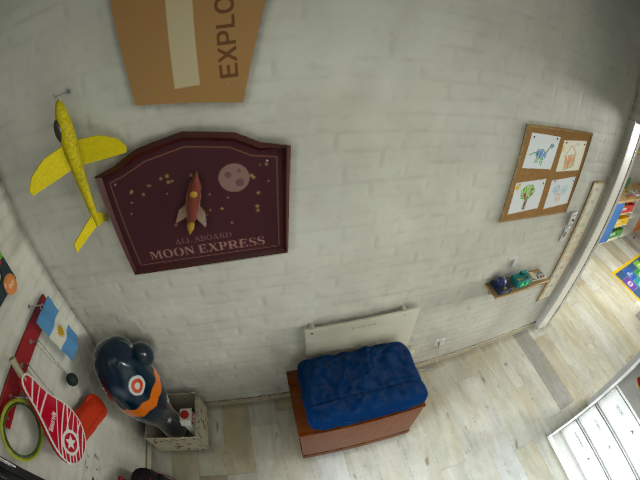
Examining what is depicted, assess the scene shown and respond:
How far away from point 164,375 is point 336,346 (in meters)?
1.097

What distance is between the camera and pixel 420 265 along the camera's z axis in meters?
1.579

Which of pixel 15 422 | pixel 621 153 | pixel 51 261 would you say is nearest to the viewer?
pixel 15 422

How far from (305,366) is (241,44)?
1.522 metres

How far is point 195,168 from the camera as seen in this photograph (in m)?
1.010

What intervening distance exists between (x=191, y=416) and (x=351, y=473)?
1077 mm

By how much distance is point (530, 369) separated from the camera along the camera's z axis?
7.060 feet

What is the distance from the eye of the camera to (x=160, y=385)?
58.18 inches

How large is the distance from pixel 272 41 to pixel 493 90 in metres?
0.886

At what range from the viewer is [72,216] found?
0.998m

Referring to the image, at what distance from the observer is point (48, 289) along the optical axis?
1.096 m

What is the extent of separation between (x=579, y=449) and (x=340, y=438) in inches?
70.50

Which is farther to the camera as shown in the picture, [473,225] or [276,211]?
[473,225]

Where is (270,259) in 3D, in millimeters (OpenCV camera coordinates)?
(-211, 83, 1343)

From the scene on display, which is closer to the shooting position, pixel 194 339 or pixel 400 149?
pixel 400 149

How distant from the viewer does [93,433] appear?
3.717 feet

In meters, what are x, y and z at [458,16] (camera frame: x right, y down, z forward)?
(0.496, -0.800, 0.869)

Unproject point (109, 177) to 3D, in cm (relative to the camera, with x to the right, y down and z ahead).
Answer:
(-74.3, -22.1, 94.0)

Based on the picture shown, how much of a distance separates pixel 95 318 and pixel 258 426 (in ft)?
4.254

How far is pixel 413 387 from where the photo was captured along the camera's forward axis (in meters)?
1.494

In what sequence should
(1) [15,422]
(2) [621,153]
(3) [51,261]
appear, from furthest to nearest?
1. (2) [621,153]
2. (3) [51,261]
3. (1) [15,422]

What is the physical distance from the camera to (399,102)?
3.425ft

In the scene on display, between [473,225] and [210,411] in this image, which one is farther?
[210,411]
